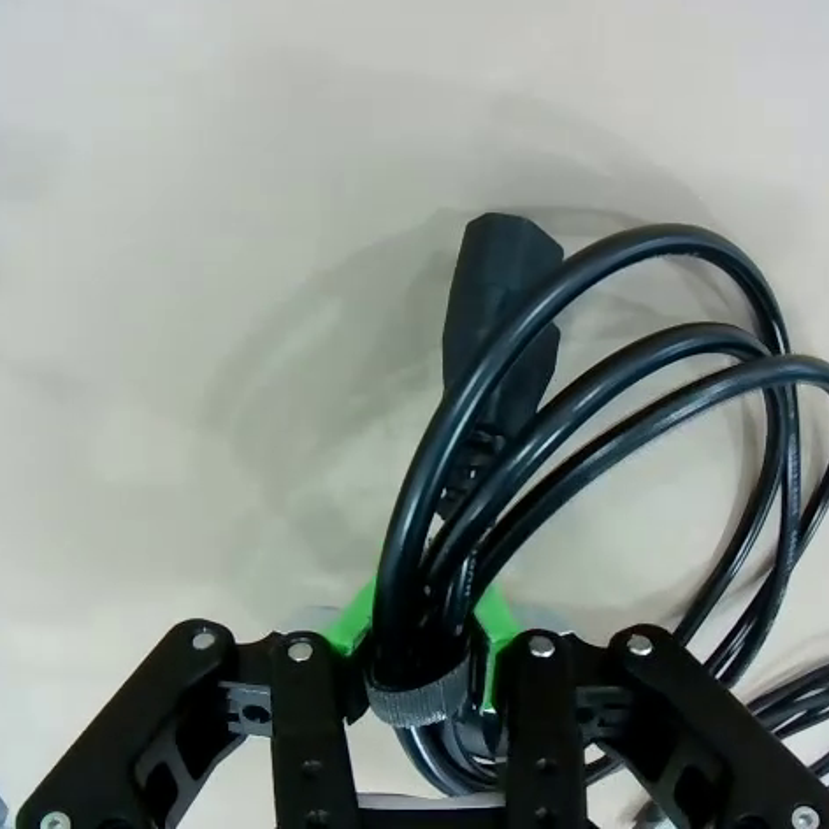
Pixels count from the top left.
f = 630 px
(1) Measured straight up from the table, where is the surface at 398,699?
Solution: 0.057 meters
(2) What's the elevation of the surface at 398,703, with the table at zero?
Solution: 0.057 meters
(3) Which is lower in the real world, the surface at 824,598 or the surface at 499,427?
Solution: The surface at 824,598
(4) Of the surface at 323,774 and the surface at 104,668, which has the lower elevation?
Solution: The surface at 104,668
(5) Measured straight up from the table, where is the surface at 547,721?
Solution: 0.081 meters
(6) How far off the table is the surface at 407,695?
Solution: 0.056 meters
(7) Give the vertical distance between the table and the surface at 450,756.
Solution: 0.055 meters
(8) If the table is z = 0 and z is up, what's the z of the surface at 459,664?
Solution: 0.051 meters
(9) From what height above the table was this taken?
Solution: 0.139 meters
